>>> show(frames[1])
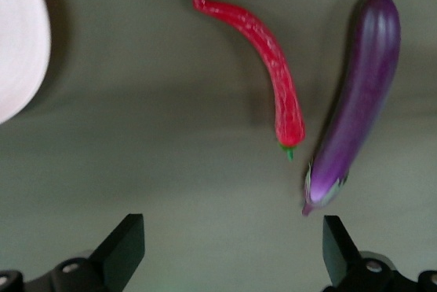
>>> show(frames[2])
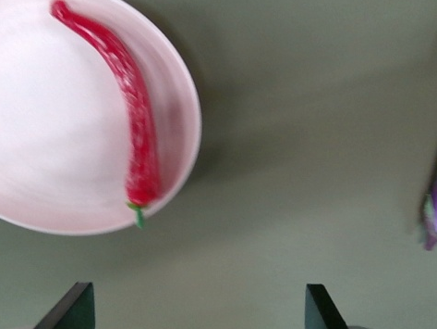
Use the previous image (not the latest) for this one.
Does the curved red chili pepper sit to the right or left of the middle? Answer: right
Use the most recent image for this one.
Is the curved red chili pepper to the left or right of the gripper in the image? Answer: left
